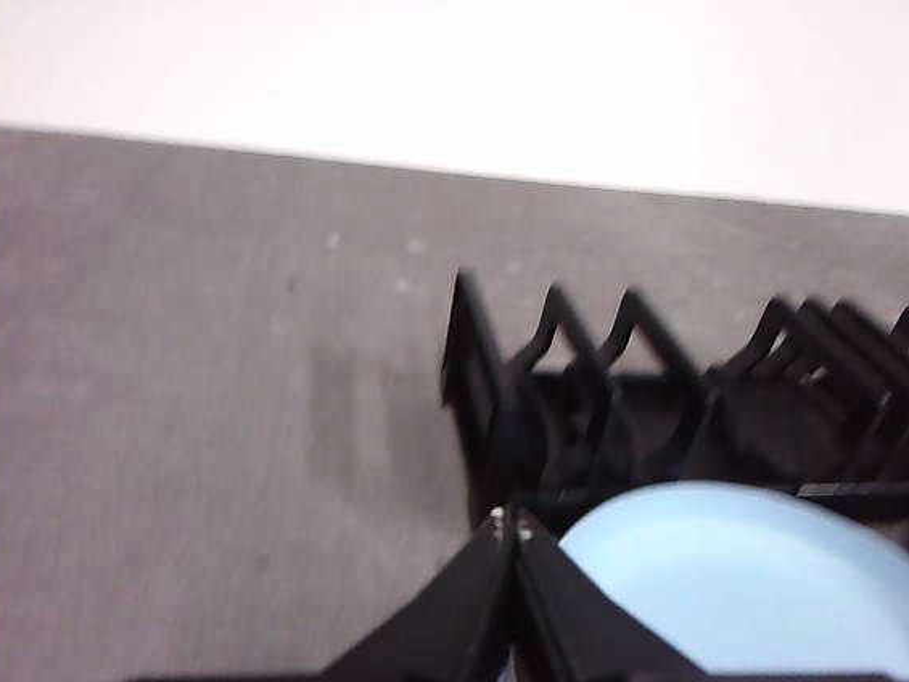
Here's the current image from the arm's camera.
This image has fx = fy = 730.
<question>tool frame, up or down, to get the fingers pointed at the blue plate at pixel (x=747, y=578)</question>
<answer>down</answer>
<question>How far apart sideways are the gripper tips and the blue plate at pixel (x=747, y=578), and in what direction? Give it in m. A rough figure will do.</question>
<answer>0.11 metres to the right</answer>
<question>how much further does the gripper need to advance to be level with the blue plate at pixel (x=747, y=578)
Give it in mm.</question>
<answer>176 millimetres</answer>
